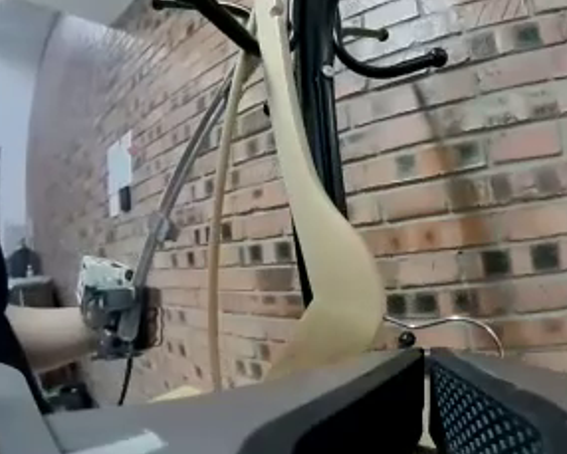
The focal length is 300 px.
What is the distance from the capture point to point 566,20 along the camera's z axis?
25.3 centimetres

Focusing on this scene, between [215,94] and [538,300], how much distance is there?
89.2 cm

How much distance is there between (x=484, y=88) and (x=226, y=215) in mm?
651

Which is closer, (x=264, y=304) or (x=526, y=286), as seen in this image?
(x=526, y=286)

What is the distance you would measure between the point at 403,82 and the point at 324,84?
0.301m

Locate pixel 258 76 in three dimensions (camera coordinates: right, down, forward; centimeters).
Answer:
(-7.9, -35.2, 71.2)

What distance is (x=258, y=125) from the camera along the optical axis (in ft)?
2.339

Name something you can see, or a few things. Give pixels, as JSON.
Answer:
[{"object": "pale wooden hanger", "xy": [310, 225]}]

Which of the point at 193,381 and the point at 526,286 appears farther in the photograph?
the point at 193,381

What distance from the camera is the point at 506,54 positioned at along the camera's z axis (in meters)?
0.330

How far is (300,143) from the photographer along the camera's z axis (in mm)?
191

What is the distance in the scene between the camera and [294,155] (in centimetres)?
19.2

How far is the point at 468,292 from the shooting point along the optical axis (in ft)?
1.338

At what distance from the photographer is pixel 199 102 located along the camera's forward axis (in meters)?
0.888

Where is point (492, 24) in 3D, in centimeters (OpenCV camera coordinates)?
(30.2, -33.7, 33.9)

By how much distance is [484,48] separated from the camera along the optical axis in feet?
1.159

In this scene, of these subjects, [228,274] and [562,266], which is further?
[228,274]

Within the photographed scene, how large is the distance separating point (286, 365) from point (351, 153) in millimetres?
423
